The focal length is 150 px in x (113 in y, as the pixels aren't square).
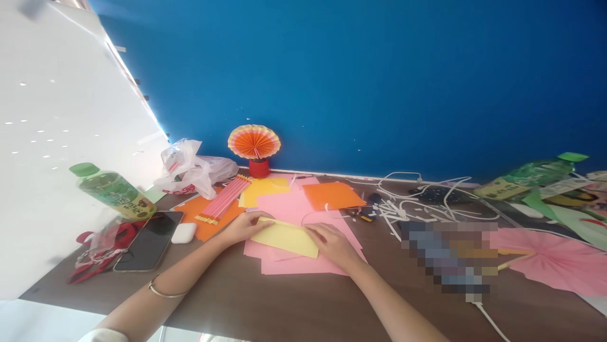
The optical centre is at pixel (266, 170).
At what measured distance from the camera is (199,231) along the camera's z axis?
1.180ft

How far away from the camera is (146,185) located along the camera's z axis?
46.6cm

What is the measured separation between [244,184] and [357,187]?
0.381 metres

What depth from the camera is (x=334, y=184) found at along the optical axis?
1.676 feet

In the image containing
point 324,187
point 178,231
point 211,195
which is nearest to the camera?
point 178,231

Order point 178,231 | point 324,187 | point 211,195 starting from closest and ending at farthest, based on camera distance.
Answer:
point 178,231 → point 211,195 → point 324,187

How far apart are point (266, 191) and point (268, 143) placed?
19.6 cm

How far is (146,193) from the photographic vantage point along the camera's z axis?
1.515 ft

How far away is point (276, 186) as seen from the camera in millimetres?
501

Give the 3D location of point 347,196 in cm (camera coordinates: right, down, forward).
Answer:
(24.5, 10.4, 45.9)

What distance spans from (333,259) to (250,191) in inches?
11.51

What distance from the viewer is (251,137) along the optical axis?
404 mm

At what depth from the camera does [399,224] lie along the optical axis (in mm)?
394

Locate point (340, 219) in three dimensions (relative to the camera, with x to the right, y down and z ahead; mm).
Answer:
(193, 170, 397)

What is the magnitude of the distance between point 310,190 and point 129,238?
0.482 meters

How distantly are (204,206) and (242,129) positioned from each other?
0.297 metres

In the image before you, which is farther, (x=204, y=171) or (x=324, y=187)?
(x=324, y=187)

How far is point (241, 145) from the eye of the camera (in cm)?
42.6

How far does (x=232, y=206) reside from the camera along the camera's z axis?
1.406ft

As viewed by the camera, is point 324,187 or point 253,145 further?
point 324,187

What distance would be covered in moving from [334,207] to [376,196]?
163 millimetres

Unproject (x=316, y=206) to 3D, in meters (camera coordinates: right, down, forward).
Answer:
(0.138, 0.133, 0.425)

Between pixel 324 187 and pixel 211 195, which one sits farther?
pixel 324 187
